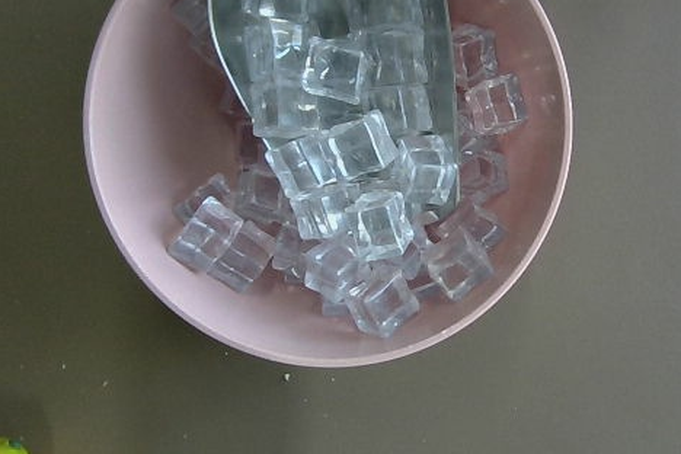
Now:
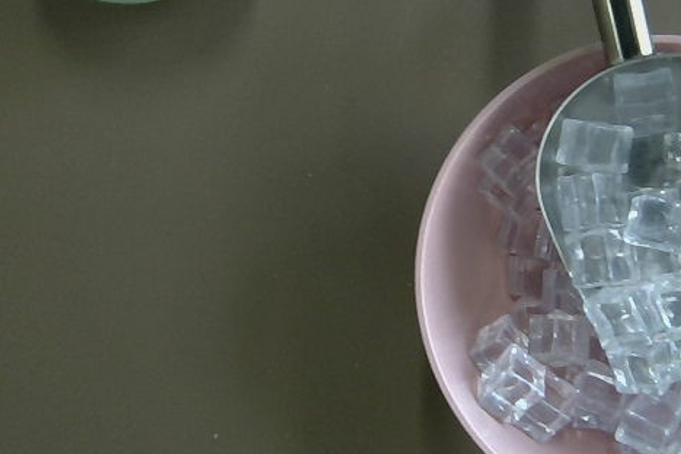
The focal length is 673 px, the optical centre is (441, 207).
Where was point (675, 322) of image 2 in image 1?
[351, 169]
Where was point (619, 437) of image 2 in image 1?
[308, 283]
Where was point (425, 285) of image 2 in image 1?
[96, 128]
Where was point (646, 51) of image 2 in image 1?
out of view
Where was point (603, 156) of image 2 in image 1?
[285, 4]
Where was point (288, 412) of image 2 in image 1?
[18, 278]
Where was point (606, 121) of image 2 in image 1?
out of view
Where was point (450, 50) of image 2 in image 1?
out of view
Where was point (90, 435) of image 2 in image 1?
out of view
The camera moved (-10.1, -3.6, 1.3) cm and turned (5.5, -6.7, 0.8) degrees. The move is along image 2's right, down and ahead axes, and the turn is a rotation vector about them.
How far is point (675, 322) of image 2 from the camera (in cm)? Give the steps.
In image 1: (351, 169)
Lens distortion: small
With the camera's turn undone = (351, 169) rotated by (-5.5, 6.7, -0.8) degrees = (430, 234)
Parallax in x = 430 − 675 = -245 px
Pixels from centre = 430 − 441 = -11 px
Depth = (focal length × move right − pixels from centre × move ahead) ÷ parallax = (673 × (-10.1) − (-11) × 1.3) ÷ (-245) = (-6797.3 − (-14.3)) ÷ (-245) = -6783 ÷ (-245) = 27.7 cm
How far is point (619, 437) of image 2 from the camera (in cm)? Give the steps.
In image 1: (308, 283)
Lens distortion: small
With the camera's turn undone = (308, 283) rotated by (-5.5, 6.7, -0.8) degrees = (388, 349)
Parallax in x = 388 − 619 = -231 px
Pixels from centre = 388 − 441 = -53 px
Depth = (focal length × move right − pixels from centre × move ahead) ÷ parallax = (673 × (-10.1) − (-53) × 1.3) ÷ (-231) = (-6797.3 − (-68.9)) ÷ (-231) = -6728.4 ÷ (-231) = 29.1 cm
